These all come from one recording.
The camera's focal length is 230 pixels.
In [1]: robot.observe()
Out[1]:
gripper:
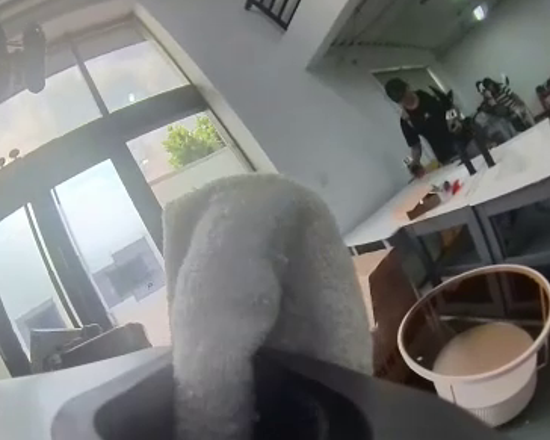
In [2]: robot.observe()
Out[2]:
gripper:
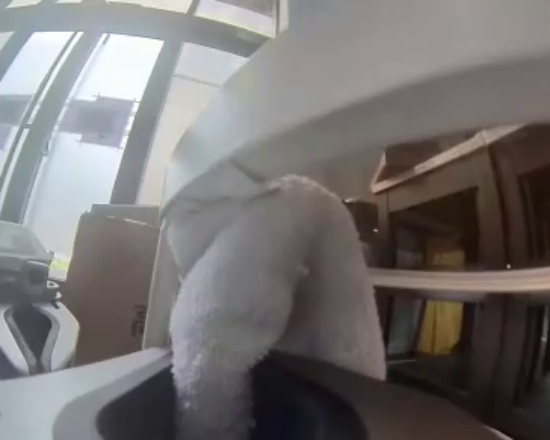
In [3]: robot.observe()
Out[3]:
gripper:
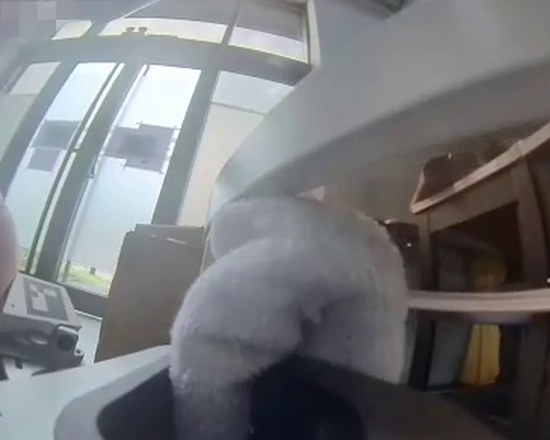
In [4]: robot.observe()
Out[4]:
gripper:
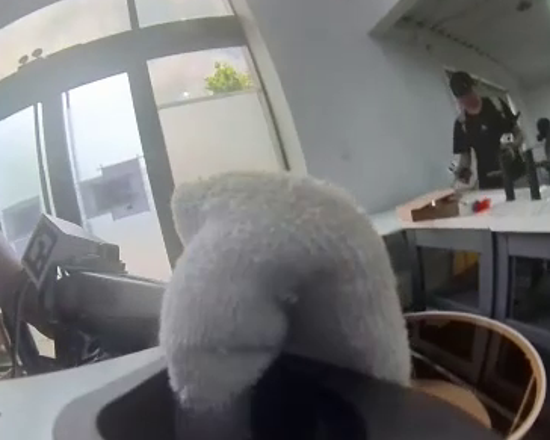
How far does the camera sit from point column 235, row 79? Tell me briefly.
I'd estimate 1.9 m.

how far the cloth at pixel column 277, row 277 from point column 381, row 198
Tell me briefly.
The distance is about 2.0 m.

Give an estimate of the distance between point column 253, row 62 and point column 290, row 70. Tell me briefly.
approx 0.5 m

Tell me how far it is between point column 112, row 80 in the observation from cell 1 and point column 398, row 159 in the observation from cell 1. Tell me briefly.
It's about 3.3 m.

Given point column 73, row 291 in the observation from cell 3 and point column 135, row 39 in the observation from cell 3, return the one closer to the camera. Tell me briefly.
Looks like point column 73, row 291 in the observation from cell 3.

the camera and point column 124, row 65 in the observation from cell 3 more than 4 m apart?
Nope.

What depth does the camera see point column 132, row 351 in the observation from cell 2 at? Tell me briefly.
Close to 0.4 m.

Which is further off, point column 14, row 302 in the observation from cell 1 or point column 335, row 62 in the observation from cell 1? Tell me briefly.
The farther one is point column 335, row 62 in the observation from cell 1.

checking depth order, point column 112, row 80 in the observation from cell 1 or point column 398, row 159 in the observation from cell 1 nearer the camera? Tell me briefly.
Closer: point column 112, row 80 in the observation from cell 1

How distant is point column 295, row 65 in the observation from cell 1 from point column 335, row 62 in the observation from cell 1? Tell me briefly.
Best guess: 0.8 m.

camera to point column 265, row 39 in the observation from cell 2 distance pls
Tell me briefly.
That's 2.2 m.

